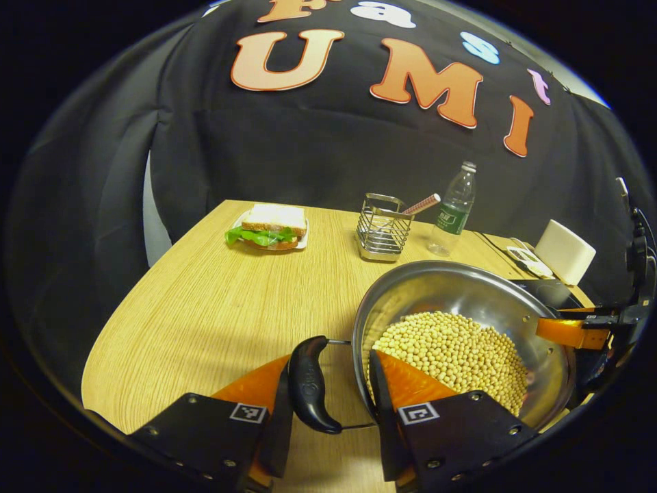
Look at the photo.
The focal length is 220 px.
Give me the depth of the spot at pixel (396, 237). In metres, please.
Close to 0.40m.

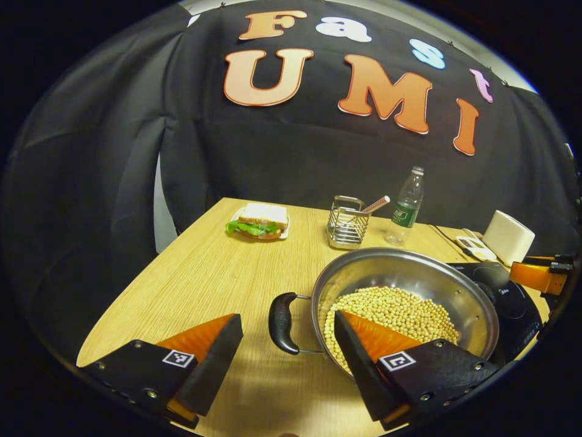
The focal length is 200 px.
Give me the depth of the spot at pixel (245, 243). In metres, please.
Close to 0.40m.

